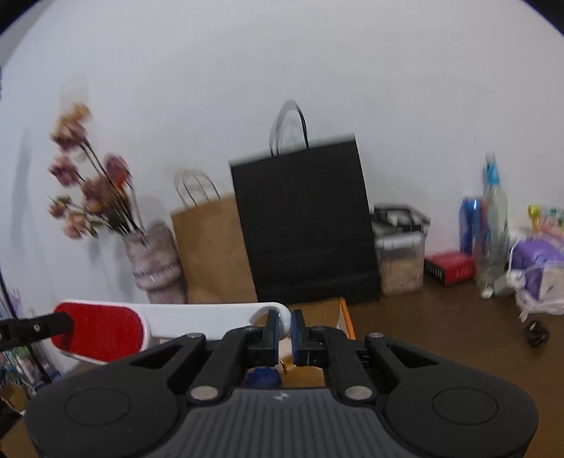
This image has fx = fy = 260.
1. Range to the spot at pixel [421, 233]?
In this image, the depth of the spot at pixel [421, 233] is roughly 0.462 metres.
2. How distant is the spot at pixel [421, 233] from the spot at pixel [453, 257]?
The distance separating the spot at pixel [453, 257] and the spot at pixel [421, 233] is roughly 0.146 metres.
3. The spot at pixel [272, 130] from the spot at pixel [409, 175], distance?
From the spot at pixel [272, 130] to the spot at pixel [409, 175] it is 0.330 metres.
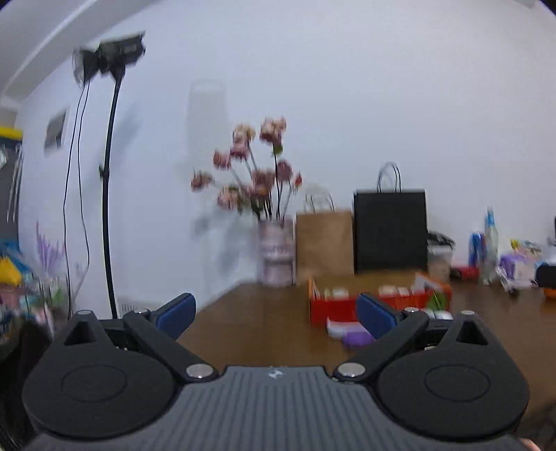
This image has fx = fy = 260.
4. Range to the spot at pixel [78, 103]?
In this image, the depth of the spot at pixel [78, 103] is roughly 1.275 metres.
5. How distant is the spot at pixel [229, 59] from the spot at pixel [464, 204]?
The distance separating the spot at pixel [464, 204] and the spot at pixel [229, 59] is roughly 1.224 metres.
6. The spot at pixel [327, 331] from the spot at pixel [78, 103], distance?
From the spot at pixel [327, 331] to the spot at pixel [78, 103] it is 2.040 metres.
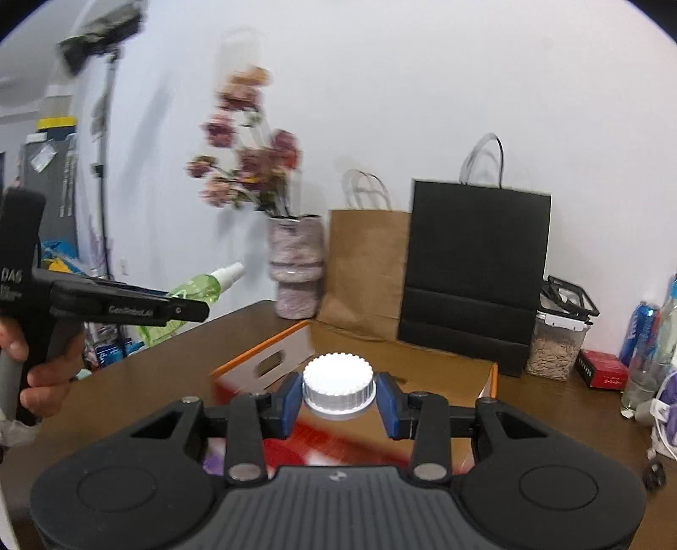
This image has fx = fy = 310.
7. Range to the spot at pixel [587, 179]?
In this image, the depth of the spot at pixel [587, 179] is roughly 0.430 metres.
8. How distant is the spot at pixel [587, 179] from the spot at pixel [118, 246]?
The distance separating the spot at pixel [118, 246] and the spot at pixel [587, 179] is roughly 2.022 metres.
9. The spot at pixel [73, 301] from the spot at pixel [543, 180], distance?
From the spot at pixel [73, 301] to the spot at pixel [543, 180] it is 0.695 metres.
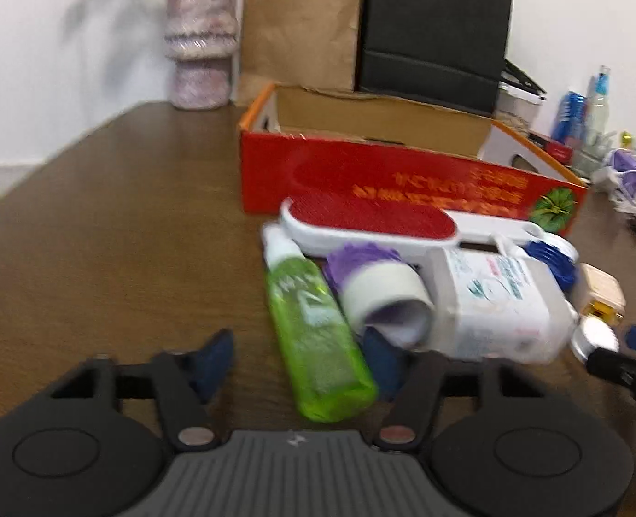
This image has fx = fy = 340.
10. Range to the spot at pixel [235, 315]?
In this image, the depth of the spot at pixel [235, 315] is roughly 0.189 metres.
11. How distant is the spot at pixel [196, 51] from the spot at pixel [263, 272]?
The distance separating the spot at pixel [263, 272] and the spot at pixel [196, 51] is roughly 0.452 metres.
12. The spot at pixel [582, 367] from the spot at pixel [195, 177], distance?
From the spot at pixel [582, 367] to the spot at pixel [195, 177] it is 0.370 metres.
